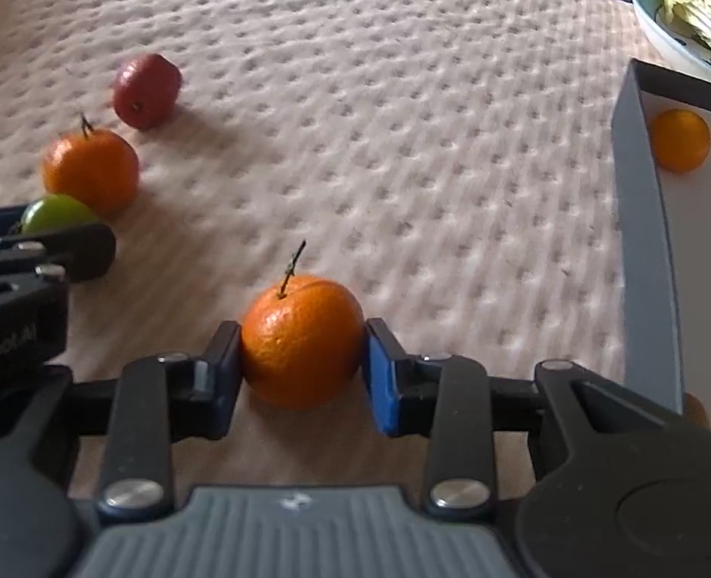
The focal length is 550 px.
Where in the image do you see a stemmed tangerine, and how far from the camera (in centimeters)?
[303, 341], 13.0 centimeters

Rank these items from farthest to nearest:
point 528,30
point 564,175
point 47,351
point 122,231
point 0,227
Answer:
point 528,30 > point 564,175 > point 122,231 > point 0,227 > point 47,351

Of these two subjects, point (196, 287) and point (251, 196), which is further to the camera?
point (251, 196)

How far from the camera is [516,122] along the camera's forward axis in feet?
0.87

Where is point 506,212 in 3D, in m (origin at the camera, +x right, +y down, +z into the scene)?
(0.064, -0.031, 0.227)

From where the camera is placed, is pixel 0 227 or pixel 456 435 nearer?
pixel 456 435

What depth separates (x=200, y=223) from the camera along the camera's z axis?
21.3cm

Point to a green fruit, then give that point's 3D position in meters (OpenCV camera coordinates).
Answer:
(58, 213), at (-0.106, -0.024, 0.178)

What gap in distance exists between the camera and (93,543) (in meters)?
0.05

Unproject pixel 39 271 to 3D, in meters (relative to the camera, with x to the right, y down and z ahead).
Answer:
(-0.074, -0.002, 0.117)

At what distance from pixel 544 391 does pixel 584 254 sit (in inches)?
5.68

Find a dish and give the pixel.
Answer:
[661, 21]

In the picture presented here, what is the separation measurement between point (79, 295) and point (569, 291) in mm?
184

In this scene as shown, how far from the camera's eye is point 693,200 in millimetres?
233

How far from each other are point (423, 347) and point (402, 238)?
0.05 m

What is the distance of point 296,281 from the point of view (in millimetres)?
142

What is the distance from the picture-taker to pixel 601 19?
1.124 ft

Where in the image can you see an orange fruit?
(681,142)

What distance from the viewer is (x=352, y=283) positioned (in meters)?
0.20

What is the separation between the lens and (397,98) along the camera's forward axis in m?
0.27

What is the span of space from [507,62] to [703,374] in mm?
208
